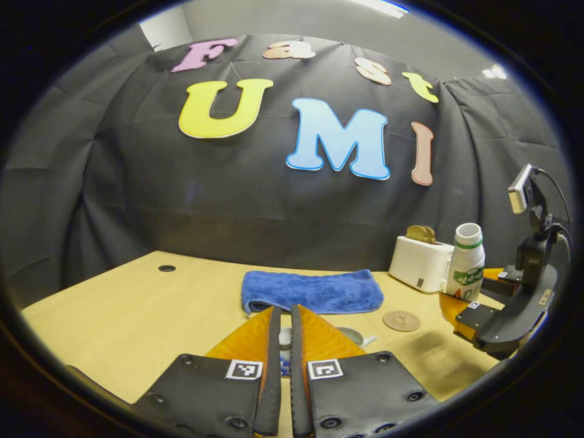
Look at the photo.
the point at (293, 191) depth (from camera):
68.2 centimetres
lens-to-point at (243, 261) distance:
71.3 centimetres
the point at (263, 120) distance from lens:
64.9 centimetres
